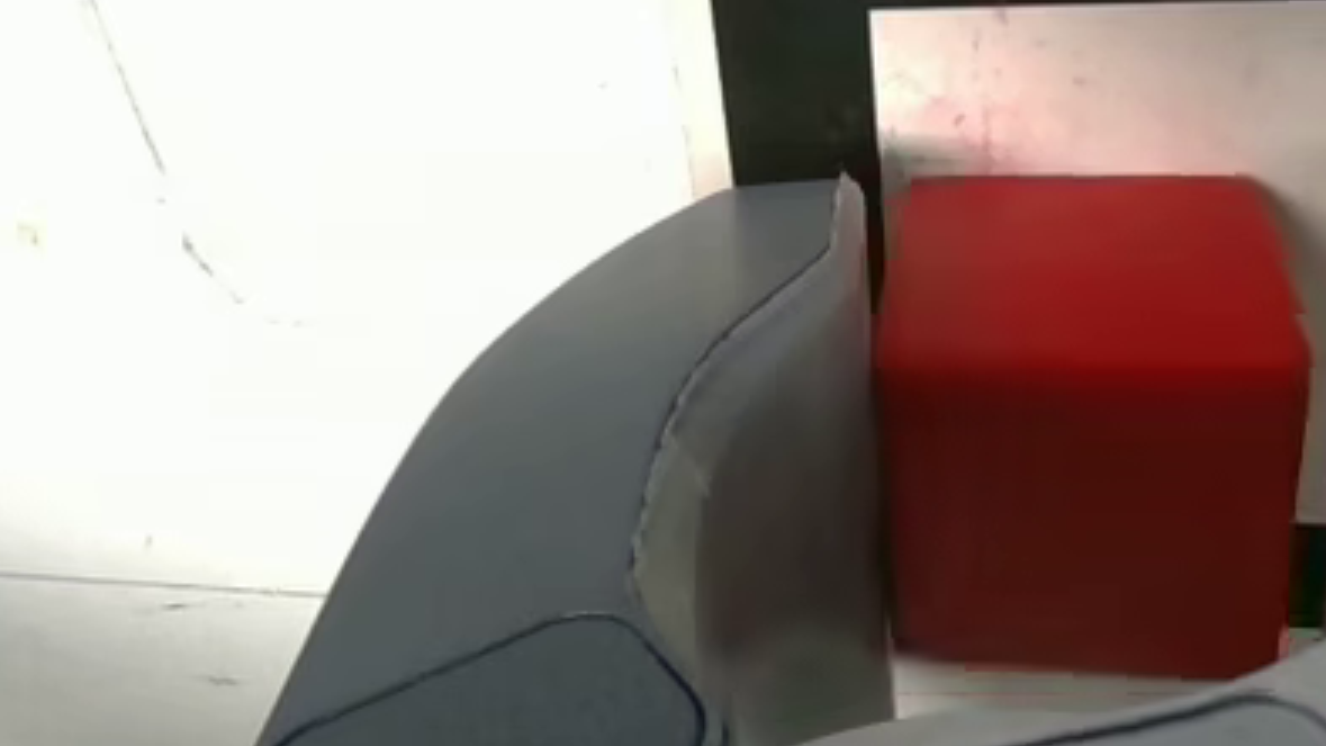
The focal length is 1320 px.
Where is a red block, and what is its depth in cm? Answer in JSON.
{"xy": [1094, 349], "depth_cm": 11.8}
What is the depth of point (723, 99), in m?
0.156
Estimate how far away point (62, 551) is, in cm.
21.3
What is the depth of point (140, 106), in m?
0.169
